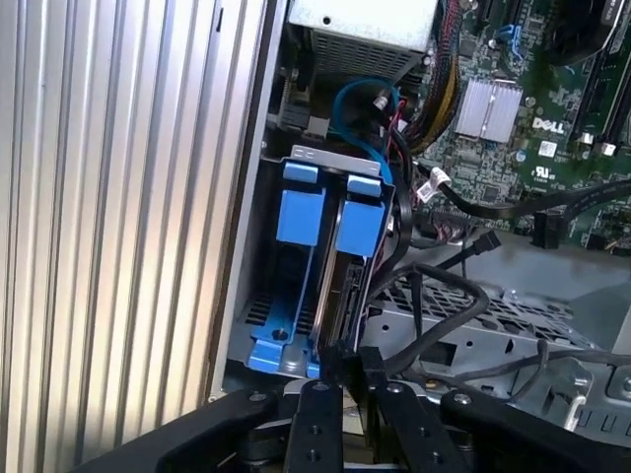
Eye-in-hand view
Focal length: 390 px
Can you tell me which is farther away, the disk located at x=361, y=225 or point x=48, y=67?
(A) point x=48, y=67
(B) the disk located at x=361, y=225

A

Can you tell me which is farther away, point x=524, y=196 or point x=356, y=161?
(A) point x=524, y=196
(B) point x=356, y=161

A

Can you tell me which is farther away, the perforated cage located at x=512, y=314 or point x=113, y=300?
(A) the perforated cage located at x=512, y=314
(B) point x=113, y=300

B

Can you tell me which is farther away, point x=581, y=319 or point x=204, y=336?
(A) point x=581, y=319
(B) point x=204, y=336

B

